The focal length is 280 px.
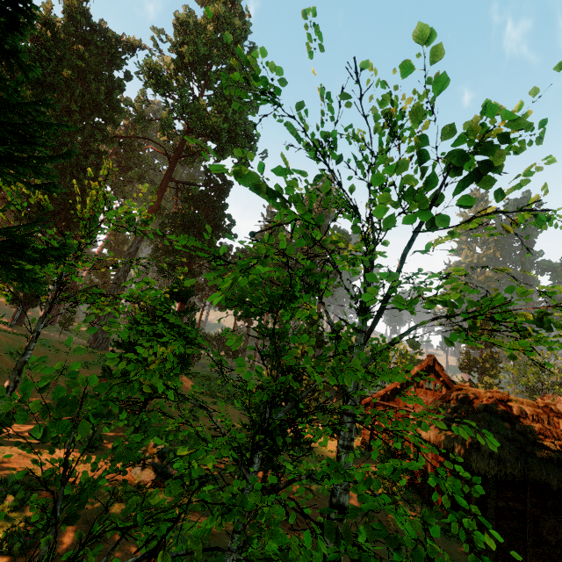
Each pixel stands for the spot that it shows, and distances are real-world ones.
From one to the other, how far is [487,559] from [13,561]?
9688 mm

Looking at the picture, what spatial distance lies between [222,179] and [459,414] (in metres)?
42.6

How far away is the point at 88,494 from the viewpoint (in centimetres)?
271

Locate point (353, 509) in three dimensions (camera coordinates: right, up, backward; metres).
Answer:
(0.76, -2.41, -2.96)

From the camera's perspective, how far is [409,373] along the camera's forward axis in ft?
21.3

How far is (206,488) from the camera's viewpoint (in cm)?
331

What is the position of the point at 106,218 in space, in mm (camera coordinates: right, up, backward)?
(-8684, 3128, -14000)

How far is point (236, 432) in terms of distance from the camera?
2.71 m

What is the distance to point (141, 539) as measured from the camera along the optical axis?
3.57 metres

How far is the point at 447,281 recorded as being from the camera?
5176 millimetres

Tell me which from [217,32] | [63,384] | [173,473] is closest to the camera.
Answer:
[173,473]

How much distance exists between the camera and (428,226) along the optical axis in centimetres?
567

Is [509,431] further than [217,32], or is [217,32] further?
[217,32]

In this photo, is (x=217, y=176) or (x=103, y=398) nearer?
(x=103, y=398)

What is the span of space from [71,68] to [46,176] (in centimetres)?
3511

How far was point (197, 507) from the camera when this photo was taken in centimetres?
241

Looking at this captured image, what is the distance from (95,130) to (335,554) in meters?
42.9

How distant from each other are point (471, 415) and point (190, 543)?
16.4 metres

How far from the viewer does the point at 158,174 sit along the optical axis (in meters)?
73.8

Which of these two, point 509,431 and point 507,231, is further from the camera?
point 509,431

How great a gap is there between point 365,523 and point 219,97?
141ft

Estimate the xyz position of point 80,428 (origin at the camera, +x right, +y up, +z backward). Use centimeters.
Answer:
(-192, -141, -269)

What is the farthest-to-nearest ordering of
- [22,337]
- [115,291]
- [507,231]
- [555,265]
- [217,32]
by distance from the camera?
1. [555,265]
2. [217,32]
3. [115,291]
4. [22,337]
5. [507,231]
